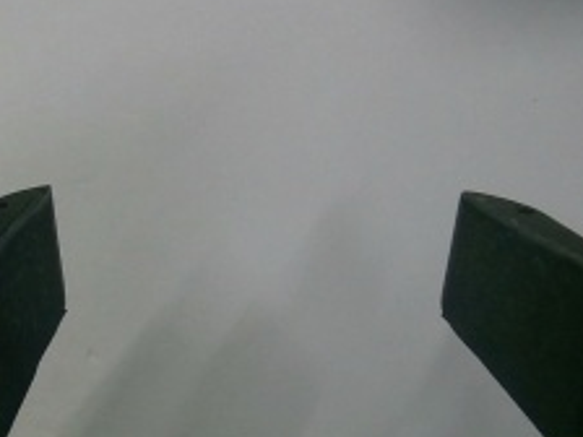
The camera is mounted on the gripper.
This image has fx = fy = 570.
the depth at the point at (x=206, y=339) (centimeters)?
13.2 cm
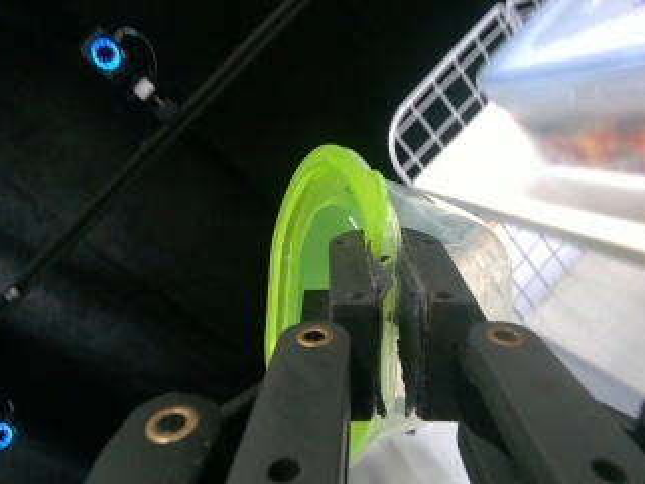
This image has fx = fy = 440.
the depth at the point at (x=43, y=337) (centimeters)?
116.9 cm
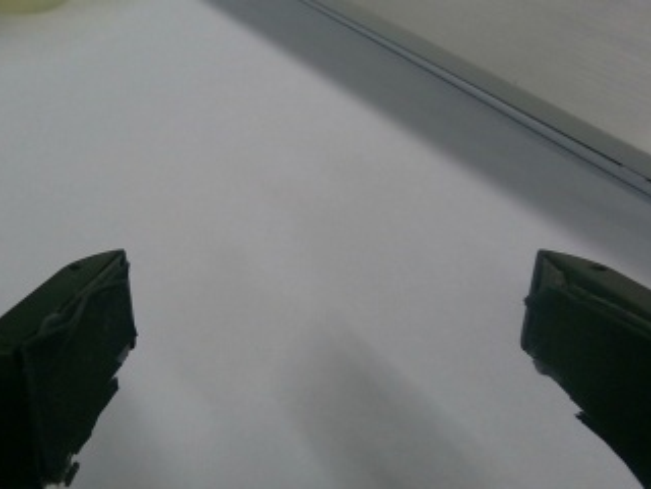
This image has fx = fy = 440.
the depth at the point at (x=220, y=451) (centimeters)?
13.3 cm
